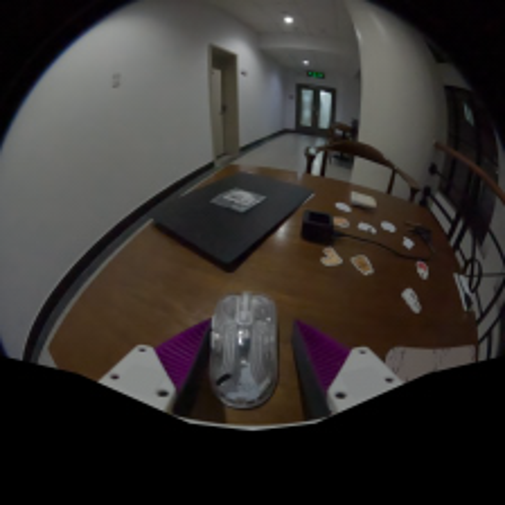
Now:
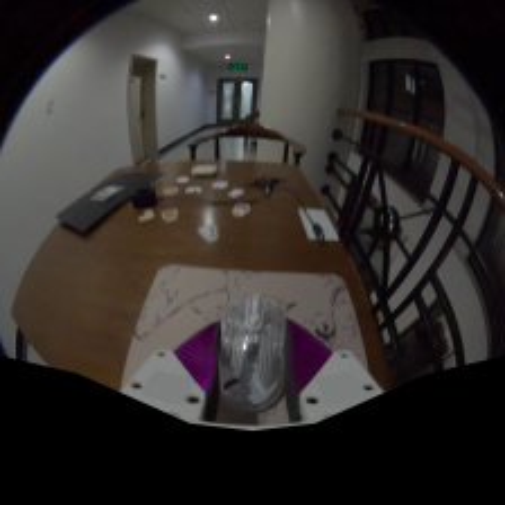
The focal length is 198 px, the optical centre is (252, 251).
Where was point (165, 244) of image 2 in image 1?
[379, 313]
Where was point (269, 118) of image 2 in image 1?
[370, 137]
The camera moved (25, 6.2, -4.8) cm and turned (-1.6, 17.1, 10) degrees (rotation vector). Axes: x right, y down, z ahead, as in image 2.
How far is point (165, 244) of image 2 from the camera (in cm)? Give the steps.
Same point in image 1: (379, 313)
Lens distortion: too large to triangulate
Depth by eye ≈ 30.1 cm
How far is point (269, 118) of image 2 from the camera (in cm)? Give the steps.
Same point in image 1: (370, 137)
Lens distortion: too large to triangulate
Depth by eye ≈ 138.6 cm
